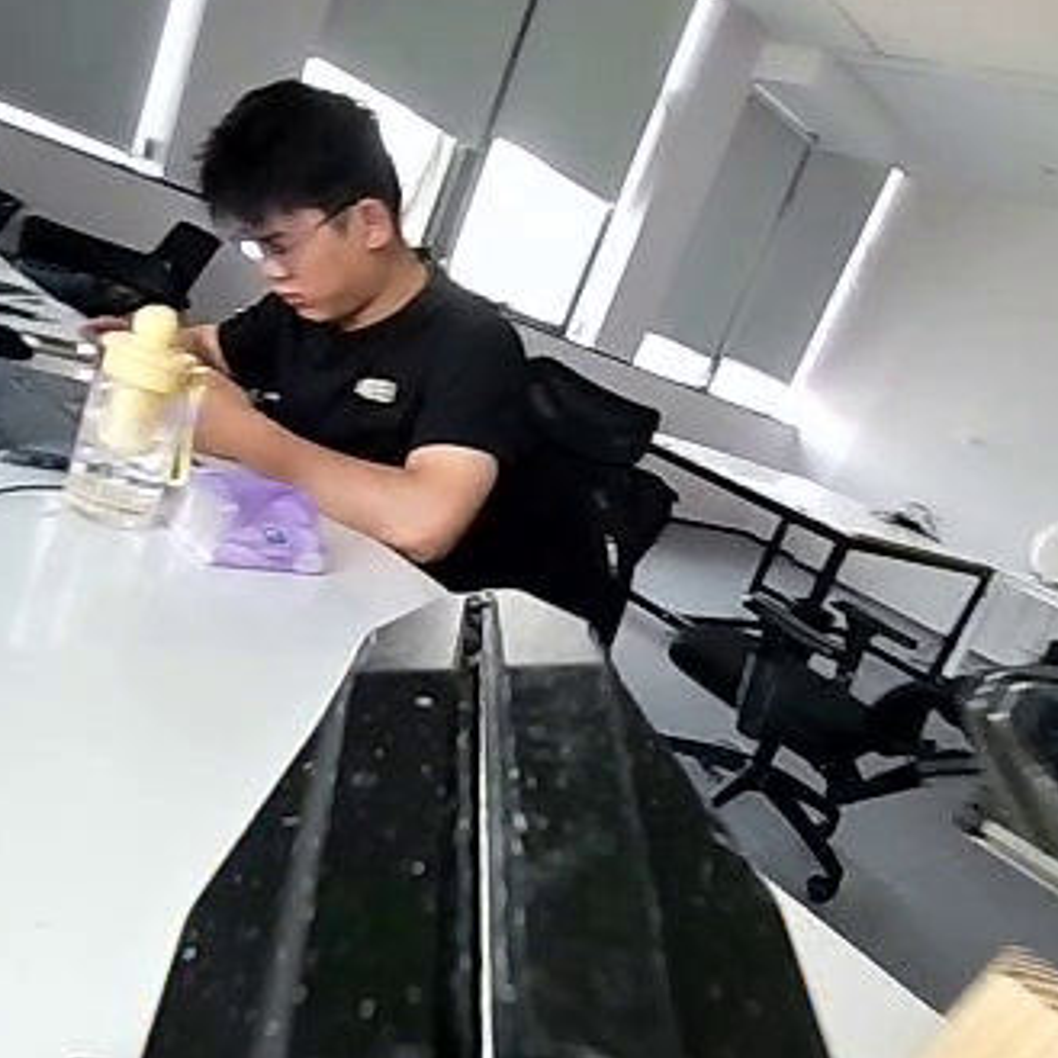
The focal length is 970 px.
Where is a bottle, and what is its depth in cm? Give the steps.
Pixel: (133, 455)
Edges: (115, 522), (168, 309)
Size in the image = √((168 - 115)² + (522 - 309)²) = 219 px
Actual size ≈ 17.7 cm
Distance = focal length × actual size / size in the image = 970 × 17.7 / 219 = 78.4 cm
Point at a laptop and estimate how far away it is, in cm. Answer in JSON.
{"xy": [17, 422], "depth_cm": 87.6}
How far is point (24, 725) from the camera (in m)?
0.497
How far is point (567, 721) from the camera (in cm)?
7.1
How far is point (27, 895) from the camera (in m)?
0.396
